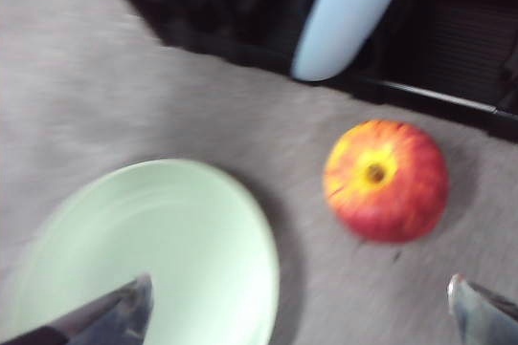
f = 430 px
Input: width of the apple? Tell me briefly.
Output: Around 6.7 centimeters, I'd say.
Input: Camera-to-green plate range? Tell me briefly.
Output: Its depth is about 33.1 centimeters.
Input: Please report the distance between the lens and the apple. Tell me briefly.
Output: It's about 23.2 centimeters away.
